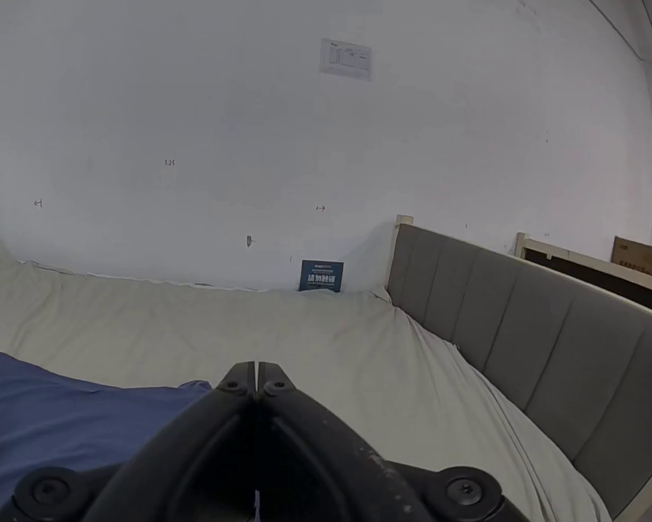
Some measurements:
- closer one? the spot at pixel (155, 169) / the spot at pixel (117, 429)
A) the spot at pixel (117, 429) B) the spot at pixel (155, 169)
- A) the spot at pixel (117, 429)
